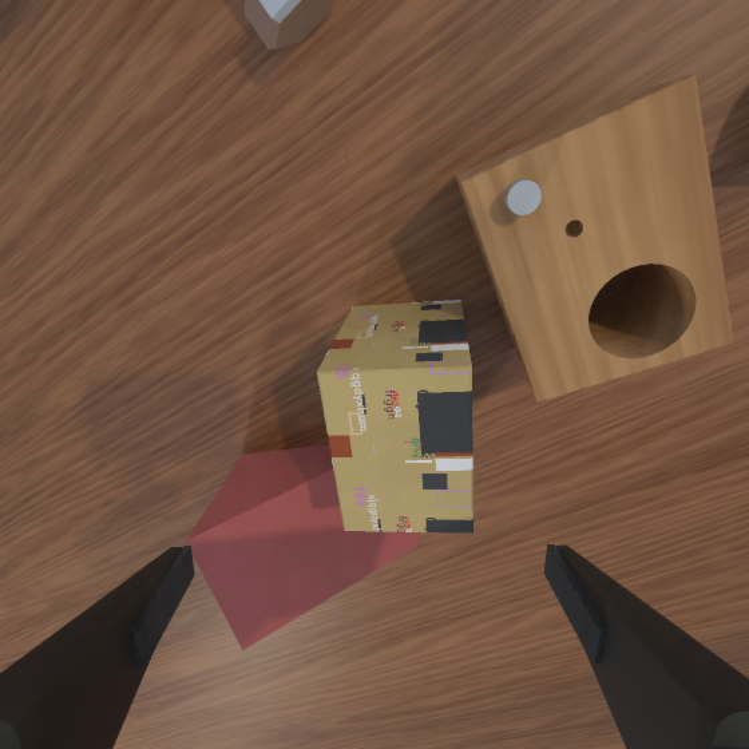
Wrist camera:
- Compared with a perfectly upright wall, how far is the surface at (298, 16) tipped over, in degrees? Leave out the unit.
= 0
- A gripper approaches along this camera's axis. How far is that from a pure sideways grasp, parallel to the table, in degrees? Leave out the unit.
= 63
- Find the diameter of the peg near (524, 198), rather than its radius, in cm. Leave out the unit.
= 1.0
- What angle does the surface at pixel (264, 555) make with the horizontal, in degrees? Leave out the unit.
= 35
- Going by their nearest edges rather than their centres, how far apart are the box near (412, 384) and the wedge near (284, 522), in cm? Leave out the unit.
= 0.5
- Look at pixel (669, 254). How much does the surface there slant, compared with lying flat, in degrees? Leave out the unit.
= 0
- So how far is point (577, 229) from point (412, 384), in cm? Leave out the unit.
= 7.7
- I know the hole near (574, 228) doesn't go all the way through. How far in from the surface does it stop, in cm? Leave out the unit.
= 0.6
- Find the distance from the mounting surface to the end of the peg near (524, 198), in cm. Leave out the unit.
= 0.8
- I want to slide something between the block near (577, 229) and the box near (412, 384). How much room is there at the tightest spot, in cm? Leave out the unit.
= 1.6
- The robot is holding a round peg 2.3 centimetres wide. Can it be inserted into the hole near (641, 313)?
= yep
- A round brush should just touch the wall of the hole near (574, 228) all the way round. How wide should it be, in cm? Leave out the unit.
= 0.6
